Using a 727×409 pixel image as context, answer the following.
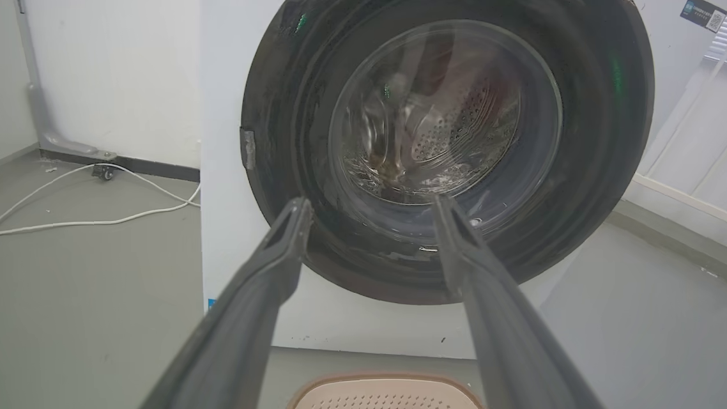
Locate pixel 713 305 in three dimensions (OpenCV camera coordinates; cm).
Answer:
(126.2, 37.1, 101.7)

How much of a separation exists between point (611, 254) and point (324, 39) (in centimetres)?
139.7

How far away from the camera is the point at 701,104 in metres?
1.108

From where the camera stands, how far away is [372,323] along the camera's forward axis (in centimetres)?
59.5

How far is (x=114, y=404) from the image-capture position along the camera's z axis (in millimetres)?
512

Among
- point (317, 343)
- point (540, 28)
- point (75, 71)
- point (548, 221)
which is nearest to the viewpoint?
point (540, 28)

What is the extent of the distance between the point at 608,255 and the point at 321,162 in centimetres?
130.5

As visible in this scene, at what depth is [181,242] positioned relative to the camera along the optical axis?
841 mm

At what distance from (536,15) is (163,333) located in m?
0.793

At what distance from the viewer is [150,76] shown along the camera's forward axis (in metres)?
0.889

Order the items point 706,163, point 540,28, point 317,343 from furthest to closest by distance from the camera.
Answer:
point 706,163
point 317,343
point 540,28

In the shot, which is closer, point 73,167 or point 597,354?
point 597,354

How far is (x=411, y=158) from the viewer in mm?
482

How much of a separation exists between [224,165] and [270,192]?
7.2cm

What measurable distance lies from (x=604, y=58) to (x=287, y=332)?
63.1 centimetres

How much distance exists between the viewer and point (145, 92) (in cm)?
91.7

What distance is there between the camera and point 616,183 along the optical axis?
38.7 centimetres

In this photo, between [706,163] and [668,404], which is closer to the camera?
[668,404]

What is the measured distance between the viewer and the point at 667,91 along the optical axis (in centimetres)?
37.6

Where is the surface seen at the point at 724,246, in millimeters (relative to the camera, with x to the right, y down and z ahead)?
(1586, 191, 1229)

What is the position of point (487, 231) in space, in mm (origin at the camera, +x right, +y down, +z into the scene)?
(190, 41, 471)

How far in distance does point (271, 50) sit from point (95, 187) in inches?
37.90

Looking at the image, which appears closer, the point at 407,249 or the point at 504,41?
the point at 504,41
